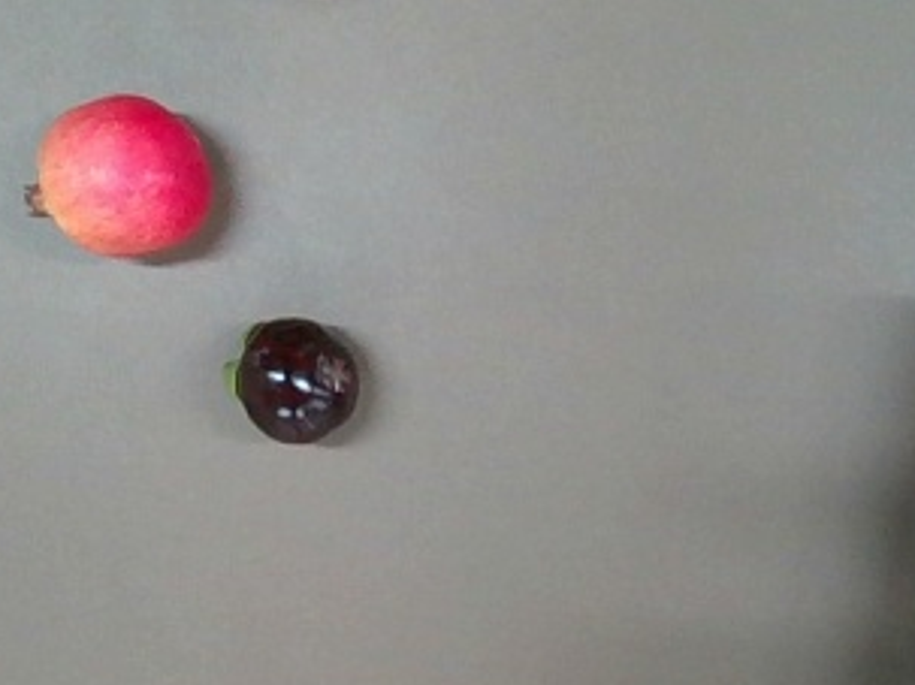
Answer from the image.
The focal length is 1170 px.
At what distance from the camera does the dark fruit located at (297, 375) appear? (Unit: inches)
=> 21.9 inches.
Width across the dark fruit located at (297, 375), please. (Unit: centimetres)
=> 5.8 centimetres.
